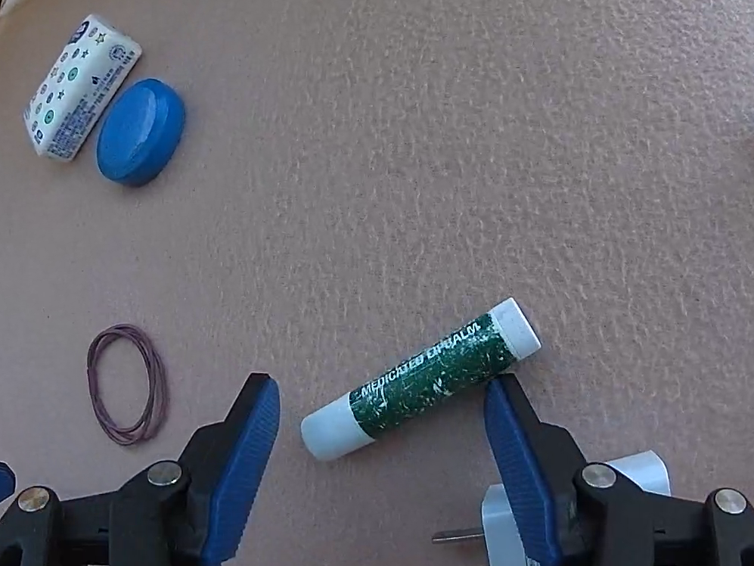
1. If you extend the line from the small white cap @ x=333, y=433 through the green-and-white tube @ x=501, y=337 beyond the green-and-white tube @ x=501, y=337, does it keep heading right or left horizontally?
Right
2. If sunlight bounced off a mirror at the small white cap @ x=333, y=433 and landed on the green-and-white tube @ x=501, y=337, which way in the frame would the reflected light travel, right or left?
Right
